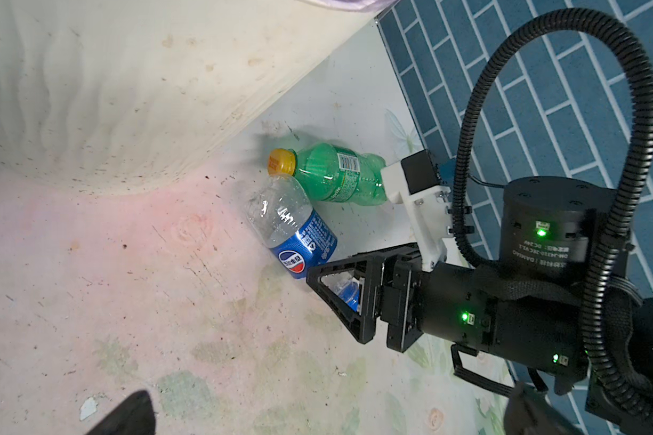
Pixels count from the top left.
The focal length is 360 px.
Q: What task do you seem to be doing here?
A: Picking up plastic bottles
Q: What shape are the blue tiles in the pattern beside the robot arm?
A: Rectangular
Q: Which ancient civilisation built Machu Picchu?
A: Machu Picchu was built by the Inca civilisation.
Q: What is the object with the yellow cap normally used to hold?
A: Drinks
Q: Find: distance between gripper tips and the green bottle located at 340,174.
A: About 30.4 cm
